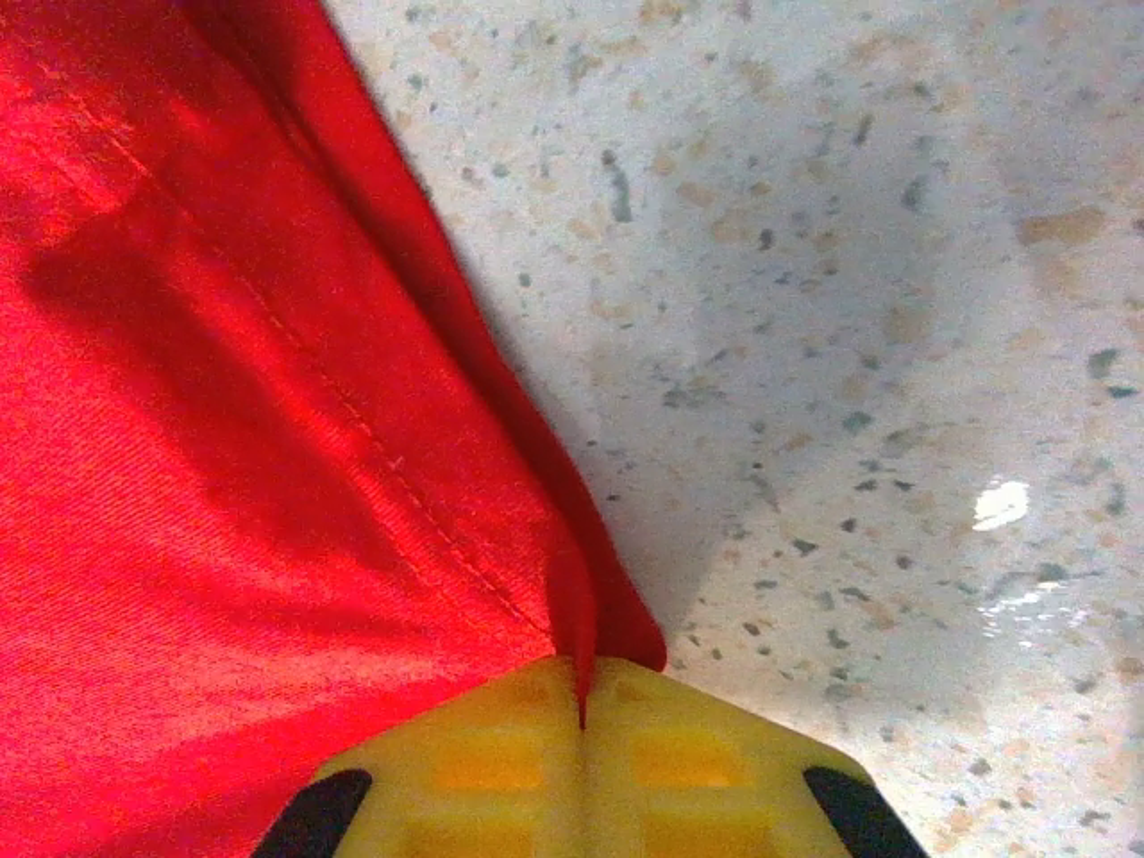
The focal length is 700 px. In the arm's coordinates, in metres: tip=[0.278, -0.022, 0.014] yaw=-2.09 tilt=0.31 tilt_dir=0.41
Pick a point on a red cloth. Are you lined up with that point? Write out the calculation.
Red cloth: pixel (295, 517)
Spot straight below the gripper: (594, 673)
Offset right in the picture ≈ -0.044 m
Offset up in the picture ≈ 0.021 m
Picture right, in the arm's axes = (cos(yaw), sin(yaw)) = (cos(-2.09), sin(-2.09)) = (-0.496, -0.868)
Picture up, in the arm's axes = (-sin(yaw), cos(yaw)) = (0.868, -0.496)
Move = offset right × picture right + offset up × picture up = -0.044 × (-0.496, -0.868) + 0.021 × (0.868, -0.496) = (0.040, 0.028) m
New position = tip + move = (0.278, -0.022) + (0.040, 0.028) = (0.318, 0.006) m
Distance to move = √(0.040² + 0.028²) = 0.049 m
Lined up (within 0.02 m)? 0.049 ≥ 0.02, so no
